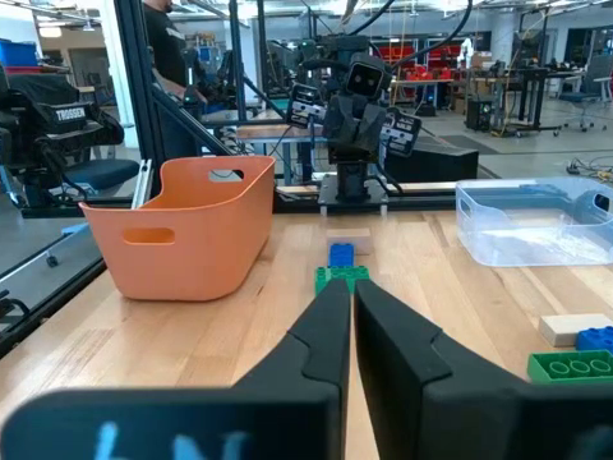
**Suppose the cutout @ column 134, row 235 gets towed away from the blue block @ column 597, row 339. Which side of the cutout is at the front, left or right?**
left

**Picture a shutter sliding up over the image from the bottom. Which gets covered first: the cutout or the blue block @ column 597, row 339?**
the blue block

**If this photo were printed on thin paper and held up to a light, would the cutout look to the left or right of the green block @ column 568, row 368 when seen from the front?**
left

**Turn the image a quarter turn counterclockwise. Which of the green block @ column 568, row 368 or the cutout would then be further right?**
the green block

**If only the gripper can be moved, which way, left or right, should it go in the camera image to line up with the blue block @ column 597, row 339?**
right

